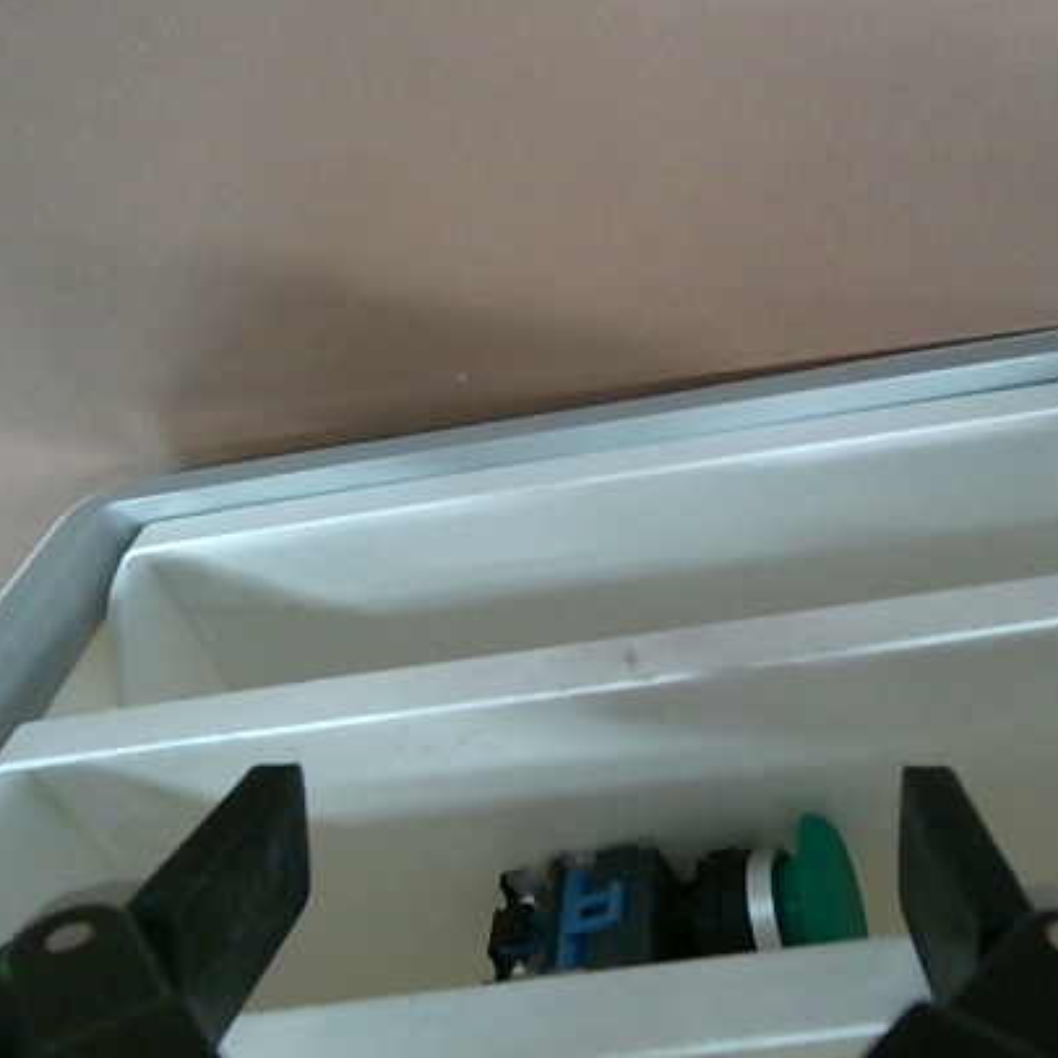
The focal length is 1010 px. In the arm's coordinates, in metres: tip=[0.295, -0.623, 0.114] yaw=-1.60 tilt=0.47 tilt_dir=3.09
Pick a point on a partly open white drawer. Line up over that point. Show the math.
Partly open white drawer: pixel (660, 694)
Spot straight below the gripper: (604, 825)
Gap right in the picture ≈ 0.009 m
Gap up in the picture ≈ -0.002 m
Picture right, in the arm's axes = (cos(yaw), sin(yaw)) = (cos(-1.60), sin(-1.60)) = (-0.029, -1.000)
Picture up, in the arm's axes = (-sin(yaw), cos(yaw)) = (1.000, -0.029)
Move = gap right × picture right + gap up × picture up = 0.009 × (-0.029, -1.000) + (-0.002) × (1.000, -0.029) = (-0.002, -0.009) m
Target = tip + move = (0.295, -0.623) + (-0.002, -0.009) = (0.293, -0.632) m
Length of the move = √((-0.002)² + (-0.009)²) = 0.009 m
Already lined up (within 0.02 m)? 0.009 < 0.02, so yes
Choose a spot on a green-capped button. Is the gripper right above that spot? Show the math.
Green-capped button: pixel (686, 897)
Spot straight below the gripper: (604, 825)
Gap right in the picture ≈ 0.013 m
Gap up in the picture ≈ -0.058 m
Picture right, in the arm's axes = (cos(yaw), sin(yaw)) = (cos(-1.60), sin(-1.60)) = (-0.029, -1.000)
Picture up, in the arm's axes = (-sin(yaw), cos(yaw)) = (1.000, -0.029)
Move = gap right × picture right + gap up × picture up = 0.013 × (-0.029, -1.000) + (-0.058) × (1.000, -0.029) = (-0.058, -0.011) m
Target = tip + move = (0.295, -0.623) + (-0.058, -0.011) = (0.237, -0.634) m
Length of the move = √((-0.058)² + (-0.011)²) = 0.059 m
Lined up (within 0.02 m)? 0.059 ≥ 0.02, so no
